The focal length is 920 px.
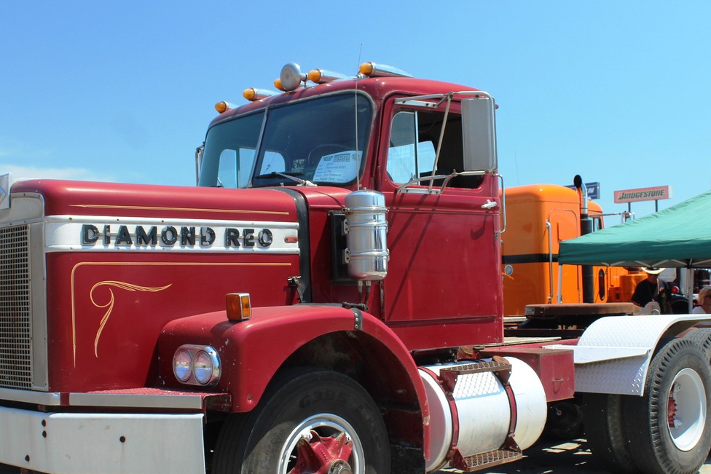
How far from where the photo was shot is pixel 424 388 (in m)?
5.43

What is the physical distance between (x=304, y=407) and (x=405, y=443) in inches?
33.7

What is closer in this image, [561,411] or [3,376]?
[3,376]

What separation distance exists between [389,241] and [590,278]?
7.50m

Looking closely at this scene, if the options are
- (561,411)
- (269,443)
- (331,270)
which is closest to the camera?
(269,443)

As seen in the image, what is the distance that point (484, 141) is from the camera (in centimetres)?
553

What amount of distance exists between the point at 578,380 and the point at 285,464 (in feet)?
11.0

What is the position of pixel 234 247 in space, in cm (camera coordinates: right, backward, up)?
(-68, -520, -6)

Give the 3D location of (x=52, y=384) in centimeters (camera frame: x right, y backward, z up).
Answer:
(-151, -455, -74)

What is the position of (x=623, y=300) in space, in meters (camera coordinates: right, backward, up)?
(4.09, -13.95, -0.97)

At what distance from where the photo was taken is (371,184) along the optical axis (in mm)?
5759

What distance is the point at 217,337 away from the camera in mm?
4513

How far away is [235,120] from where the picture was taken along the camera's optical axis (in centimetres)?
659

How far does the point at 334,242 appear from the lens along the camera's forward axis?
557cm

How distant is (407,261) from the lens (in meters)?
5.91

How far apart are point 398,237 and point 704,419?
141 inches

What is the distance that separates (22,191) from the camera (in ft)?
15.8

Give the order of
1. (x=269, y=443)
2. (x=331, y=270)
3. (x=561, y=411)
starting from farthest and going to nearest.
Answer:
(x=561, y=411) → (x=331, y=270) → (x=269, y=443)

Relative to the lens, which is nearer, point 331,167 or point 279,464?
point 279,464

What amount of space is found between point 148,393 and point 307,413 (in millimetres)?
837

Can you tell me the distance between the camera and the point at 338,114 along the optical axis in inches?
235

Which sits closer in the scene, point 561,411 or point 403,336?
point 403,336

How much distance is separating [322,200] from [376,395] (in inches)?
48.2
